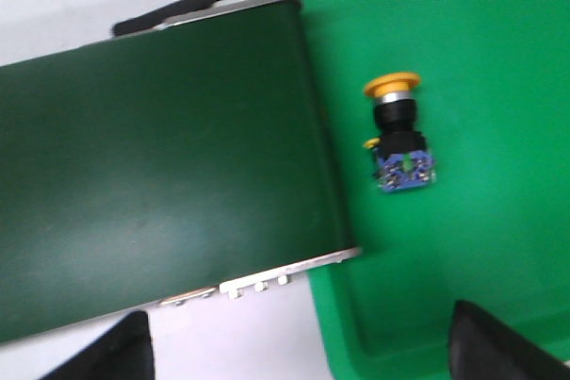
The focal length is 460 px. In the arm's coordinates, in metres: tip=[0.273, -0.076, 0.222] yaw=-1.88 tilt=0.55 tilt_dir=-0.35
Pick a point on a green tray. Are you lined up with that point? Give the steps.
Green tray: pixel (503, 236)
Where the gripper would land: (301, 318)
Error right in the image ≈ 0.145 m
Error up in the image ≈ 0.055 m
Image right, in the arm's axes = (cos(yaw), sin(yaw)) = (cos(-1.88), sin(-1.88)) = (-0.304, -0.953)
Image up, in the arm's axes = (-sin(yaw), cos(yaw)) = (0.953, -0.304)
Move = error right × image right + error up × image up = 0.145 × (-0.304, -0.953) + 0.055 × (0.953, -0.304) = (0.008, -0.155) m
New position = tip + move = (0.273, -0.076) + (0.008, -0.155) = (0.281, -0.231) m
Length of the move = √(0.008² + (-0.155)²) = 0.155 m
Lined up (within 0.02 m)? 0.155 ≥ 0.02, so no
